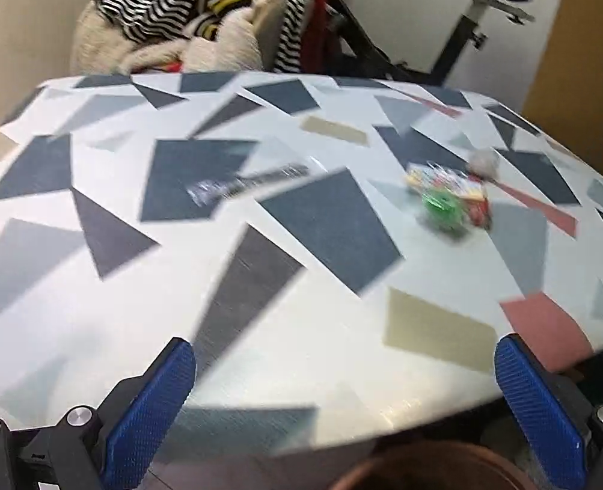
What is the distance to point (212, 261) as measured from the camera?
10.24 inches

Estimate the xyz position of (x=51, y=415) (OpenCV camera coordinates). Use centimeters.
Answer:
(-14.5, 9.7, 15.9)

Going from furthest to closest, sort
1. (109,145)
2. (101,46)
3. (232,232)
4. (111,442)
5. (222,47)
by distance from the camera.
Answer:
(101,46) > (222,47) > (109,145) > (232,232) > (111,442)

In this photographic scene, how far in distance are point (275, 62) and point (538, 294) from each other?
2.324 ft

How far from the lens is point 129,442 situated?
73 millimetres

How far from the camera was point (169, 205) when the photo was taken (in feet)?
0.99

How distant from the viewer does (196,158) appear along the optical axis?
36.0 centimetres

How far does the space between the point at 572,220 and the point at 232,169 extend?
0.39 metres

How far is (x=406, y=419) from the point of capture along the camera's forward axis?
193mm

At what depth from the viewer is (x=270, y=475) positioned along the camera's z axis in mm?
556

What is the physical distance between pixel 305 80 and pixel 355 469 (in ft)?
1.85

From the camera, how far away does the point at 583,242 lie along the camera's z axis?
1.061 feet

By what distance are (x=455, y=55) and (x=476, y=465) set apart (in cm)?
107.3

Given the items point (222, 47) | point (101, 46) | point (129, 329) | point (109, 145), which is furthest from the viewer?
point (101, 46)

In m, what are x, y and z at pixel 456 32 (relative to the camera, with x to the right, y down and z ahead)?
(0.448, -0.638, 0.902)

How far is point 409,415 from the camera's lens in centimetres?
19.5

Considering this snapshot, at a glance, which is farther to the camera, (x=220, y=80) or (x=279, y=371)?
(x=220, y=80)

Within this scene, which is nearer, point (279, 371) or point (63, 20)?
point (279, 371)

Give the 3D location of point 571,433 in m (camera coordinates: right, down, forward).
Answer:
(0.060, 0.044, 0.060)

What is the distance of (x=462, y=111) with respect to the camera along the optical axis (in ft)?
1.87

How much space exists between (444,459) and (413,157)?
340mm

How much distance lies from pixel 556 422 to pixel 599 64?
825mm

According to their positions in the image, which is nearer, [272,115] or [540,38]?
[272,115]
